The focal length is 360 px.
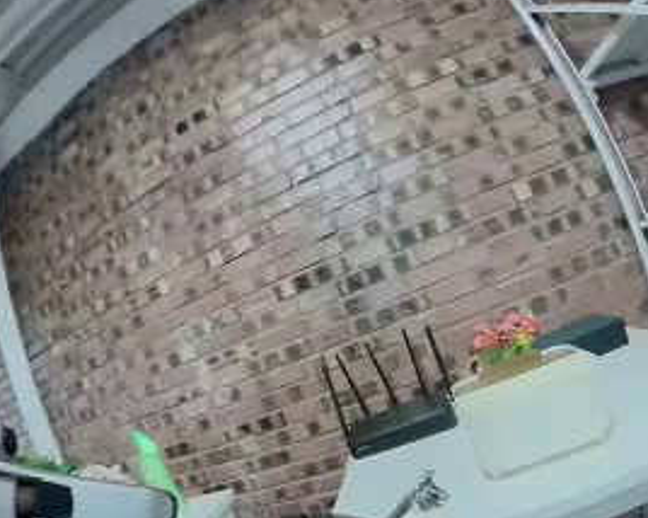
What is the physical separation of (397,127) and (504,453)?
87.7 cm

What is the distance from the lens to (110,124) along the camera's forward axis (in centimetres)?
128.8

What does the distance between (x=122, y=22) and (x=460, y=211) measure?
4.879 ft

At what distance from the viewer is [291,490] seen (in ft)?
3.25

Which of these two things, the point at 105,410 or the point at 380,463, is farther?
the point at 105,410

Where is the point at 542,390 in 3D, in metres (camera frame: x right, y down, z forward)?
(0.291, 0.162, 0.419)

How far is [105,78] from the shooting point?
1.32 meters

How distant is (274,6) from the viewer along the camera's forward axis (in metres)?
1.16

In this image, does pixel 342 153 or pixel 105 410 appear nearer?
pixel 342 153

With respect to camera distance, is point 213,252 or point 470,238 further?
point 213,252

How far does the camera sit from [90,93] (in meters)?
1.34

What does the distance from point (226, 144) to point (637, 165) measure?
1206 millimetres

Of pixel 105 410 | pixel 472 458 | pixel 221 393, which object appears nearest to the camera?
pixel 472 458

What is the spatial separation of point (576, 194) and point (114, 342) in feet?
5.07

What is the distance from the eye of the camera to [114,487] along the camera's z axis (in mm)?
146

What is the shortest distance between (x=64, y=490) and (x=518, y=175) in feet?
3.59

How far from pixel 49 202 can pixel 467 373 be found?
1694 millimetres

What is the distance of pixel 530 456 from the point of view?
16.45 inches

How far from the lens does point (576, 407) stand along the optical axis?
0.40 metres

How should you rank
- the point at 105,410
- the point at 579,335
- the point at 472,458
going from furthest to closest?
1. the point at 105,410
2. the point at 579,335
3. the point at 472,458

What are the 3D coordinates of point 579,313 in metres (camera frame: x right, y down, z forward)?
(0.684, 0.119, 0.864)

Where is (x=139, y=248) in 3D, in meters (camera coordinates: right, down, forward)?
(-0.635, -0.055, 1.199)

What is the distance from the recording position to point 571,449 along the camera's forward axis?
1.318 feet
